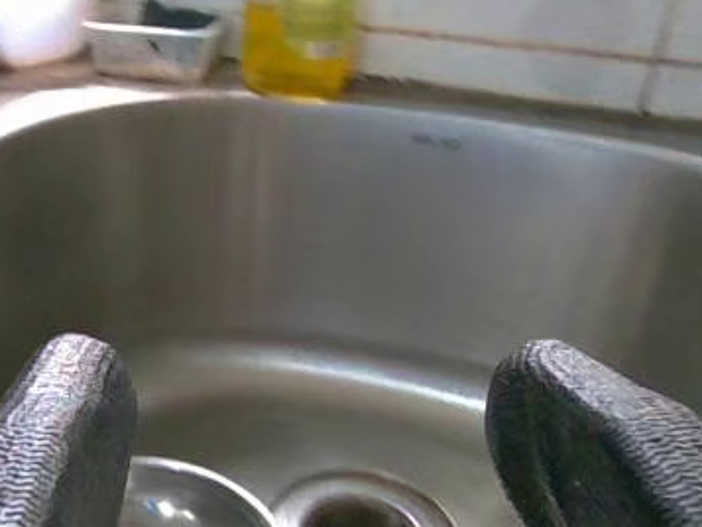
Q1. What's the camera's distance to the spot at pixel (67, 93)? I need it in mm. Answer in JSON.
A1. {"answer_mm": 436}

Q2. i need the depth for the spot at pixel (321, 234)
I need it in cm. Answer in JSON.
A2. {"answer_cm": 49.6}

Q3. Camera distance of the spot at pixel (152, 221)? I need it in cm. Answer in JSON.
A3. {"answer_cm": 45.9}

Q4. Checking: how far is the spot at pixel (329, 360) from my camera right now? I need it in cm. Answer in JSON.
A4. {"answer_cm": 52.4}

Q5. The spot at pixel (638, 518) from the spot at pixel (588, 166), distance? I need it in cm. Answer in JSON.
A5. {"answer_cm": 41.6}

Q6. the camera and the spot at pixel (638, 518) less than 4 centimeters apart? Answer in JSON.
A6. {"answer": false}

